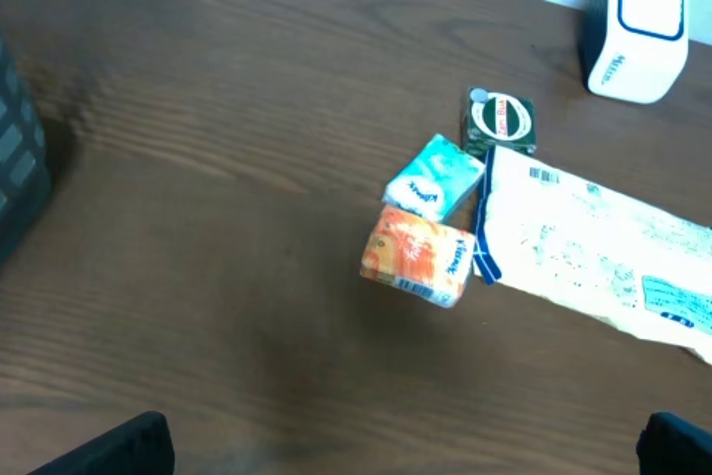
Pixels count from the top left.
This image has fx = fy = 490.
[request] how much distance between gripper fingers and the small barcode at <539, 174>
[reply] 326 millimetres
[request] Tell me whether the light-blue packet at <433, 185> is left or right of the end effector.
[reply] right
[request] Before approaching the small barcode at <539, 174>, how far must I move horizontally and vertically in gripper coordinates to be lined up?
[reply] right: 108 millimetres; down: 29 millimetres
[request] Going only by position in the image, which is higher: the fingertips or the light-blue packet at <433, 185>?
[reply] the light-blue packet at <433, 185>
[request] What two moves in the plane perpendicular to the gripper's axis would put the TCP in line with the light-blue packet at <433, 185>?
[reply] right: 24 millimetres; down: 34 millimetres
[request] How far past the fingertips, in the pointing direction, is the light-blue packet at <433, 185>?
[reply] 290 millimetres
